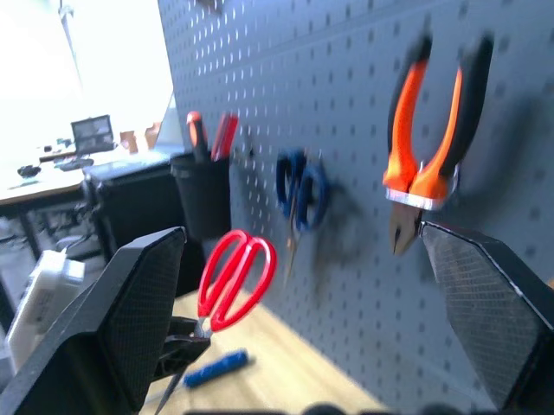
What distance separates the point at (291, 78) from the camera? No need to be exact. Approximately 352 mm.
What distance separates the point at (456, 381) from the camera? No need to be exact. Approximately 274 mm.
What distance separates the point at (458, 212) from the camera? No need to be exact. Approximately 237 mm.
